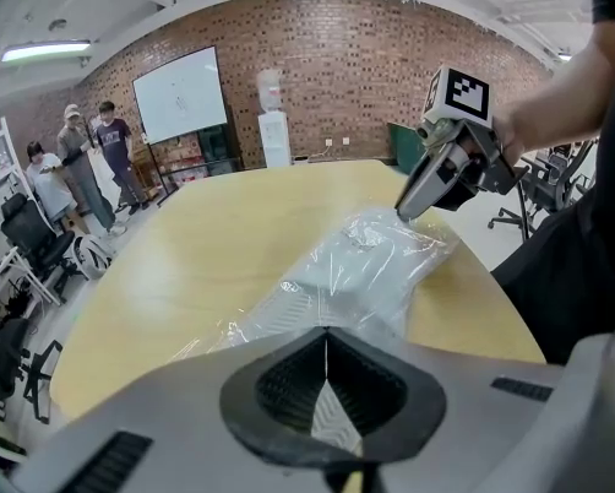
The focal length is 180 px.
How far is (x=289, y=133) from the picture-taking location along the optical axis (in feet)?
7.490

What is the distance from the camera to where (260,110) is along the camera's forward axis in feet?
6.791

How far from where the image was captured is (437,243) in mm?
216

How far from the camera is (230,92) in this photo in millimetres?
1877

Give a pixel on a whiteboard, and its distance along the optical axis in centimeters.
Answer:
(181, 95), 150.0 centimeters

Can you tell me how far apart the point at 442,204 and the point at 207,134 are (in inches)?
99.49

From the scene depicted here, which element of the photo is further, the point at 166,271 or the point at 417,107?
the point at 417,107

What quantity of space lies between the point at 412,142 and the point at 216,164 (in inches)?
98.11

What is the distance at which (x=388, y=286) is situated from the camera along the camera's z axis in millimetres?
173

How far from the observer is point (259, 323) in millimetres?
171

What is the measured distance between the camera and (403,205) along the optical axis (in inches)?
7.59

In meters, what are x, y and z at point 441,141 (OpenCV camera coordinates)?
(0.159, -0.125, 0.169)

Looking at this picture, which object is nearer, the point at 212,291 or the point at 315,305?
the point at 315,305

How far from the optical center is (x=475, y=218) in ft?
4.644

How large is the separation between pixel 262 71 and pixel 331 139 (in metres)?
1.241

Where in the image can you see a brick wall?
(347,65)

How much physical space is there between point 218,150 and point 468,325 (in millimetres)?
2597

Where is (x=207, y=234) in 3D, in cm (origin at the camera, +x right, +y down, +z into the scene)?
(-16.6, -1.8, 29.0)
